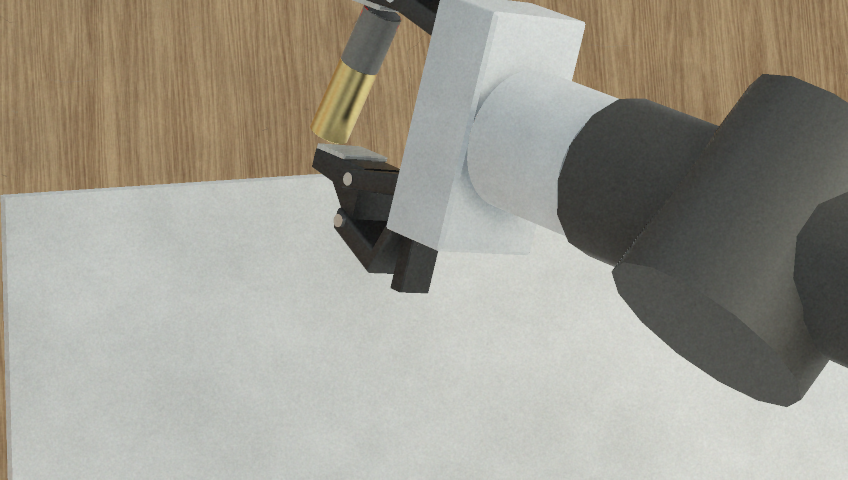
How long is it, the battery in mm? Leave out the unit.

51

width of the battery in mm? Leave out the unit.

14

